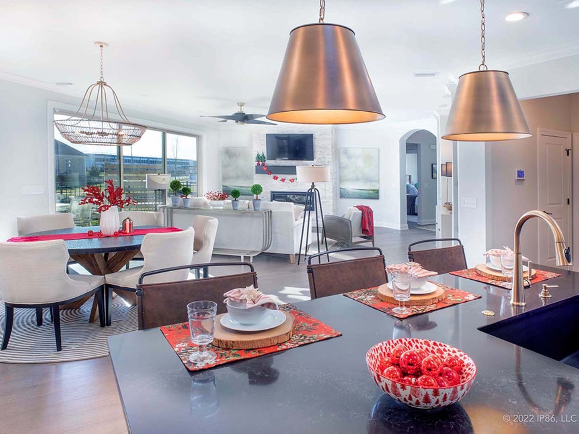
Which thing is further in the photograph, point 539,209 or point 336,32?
point 539,209

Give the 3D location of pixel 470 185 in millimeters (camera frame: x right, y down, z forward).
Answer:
(2122, -375, 4707)

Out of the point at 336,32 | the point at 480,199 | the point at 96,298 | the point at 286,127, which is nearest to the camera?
the point at 336,32

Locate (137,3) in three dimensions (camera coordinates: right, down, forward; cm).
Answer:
(-116, -163, 309)

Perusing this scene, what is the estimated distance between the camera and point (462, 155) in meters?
4.75

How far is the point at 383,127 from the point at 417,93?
3840 mm

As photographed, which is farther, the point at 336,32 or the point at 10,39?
the point at 10,39

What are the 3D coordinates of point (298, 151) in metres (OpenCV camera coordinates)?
(0.22, -1.64, 10.11)

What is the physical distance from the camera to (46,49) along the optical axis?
4223mm

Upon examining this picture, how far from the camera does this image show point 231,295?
1326 mm

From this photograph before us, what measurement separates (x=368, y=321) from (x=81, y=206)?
6562mm

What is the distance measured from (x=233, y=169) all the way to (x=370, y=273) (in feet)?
28.6

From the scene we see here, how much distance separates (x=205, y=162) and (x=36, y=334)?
6928 mm

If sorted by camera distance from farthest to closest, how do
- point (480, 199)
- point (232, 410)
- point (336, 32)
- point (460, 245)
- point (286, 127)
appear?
point (286, 127) → point (480, 199) → point (460, 245) → point (336, 32) → point (232, 410)

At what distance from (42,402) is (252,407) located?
2074 millimetres

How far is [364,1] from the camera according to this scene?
301 centimetres

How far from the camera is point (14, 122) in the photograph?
5.41 m

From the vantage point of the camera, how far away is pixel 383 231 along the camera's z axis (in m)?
9.65

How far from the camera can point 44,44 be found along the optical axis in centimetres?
404

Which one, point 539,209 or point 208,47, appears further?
point 539,209

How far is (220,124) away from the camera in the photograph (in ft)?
32.5

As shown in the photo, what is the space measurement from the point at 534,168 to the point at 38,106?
6.68 m

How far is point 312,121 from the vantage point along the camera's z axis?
1484 mm
